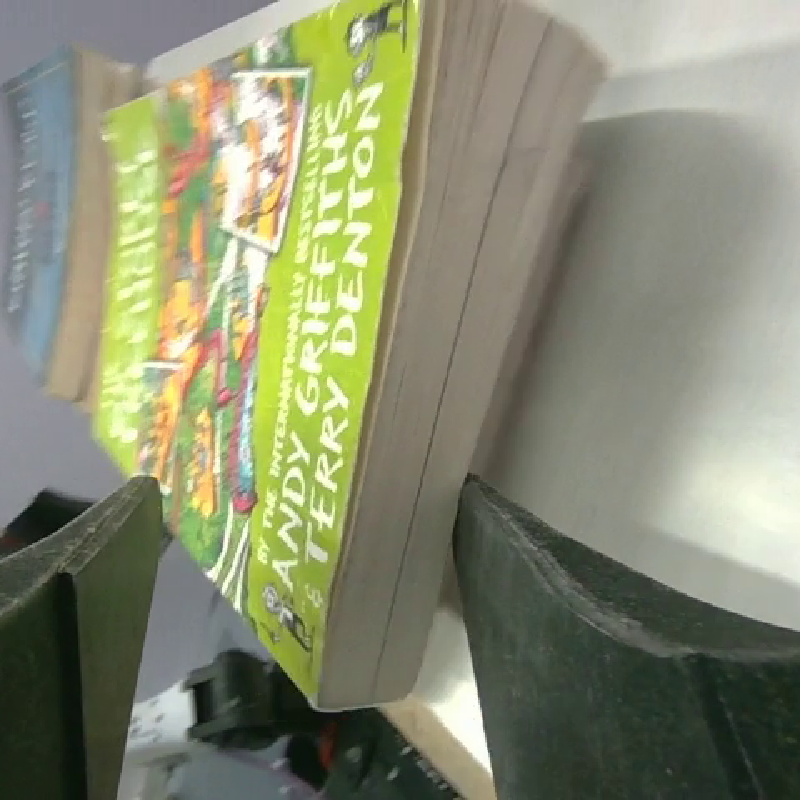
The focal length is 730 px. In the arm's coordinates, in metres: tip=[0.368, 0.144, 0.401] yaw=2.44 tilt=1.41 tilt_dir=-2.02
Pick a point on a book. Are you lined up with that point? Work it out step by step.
Book: at (337, 150)
Going straight down, the gripper lands at: (305, 486)
Error right in the picture ~ 0.029 m
Error up in the picture ~ 0.060 m
Picture right, in the arm's axes = (cos(yaw), sin(yaw)) = (cos(2.44), sin(2.44)) = (-0.764, 0.645)
Picture up, in the arm's axes = (-sin(yaw), cos(yaw)) = (-0.645, -0.764)
Move = error right * picture right + error up * picture up = 0.029 * (-0.764, 0.645) + 0.060 * (-0.645, -0.764) = (-0.061, -0.027) m
New position = tip + move = (0.368, 0.144) + (-0.061, -0.027) = (0.307, 0.117) m
Distance to move = sqrt((-0.061)**2 + (-0.027)**2) = 0.067 m
Lined up (within 0.02 m)? 0.067 >= 0.02, so no
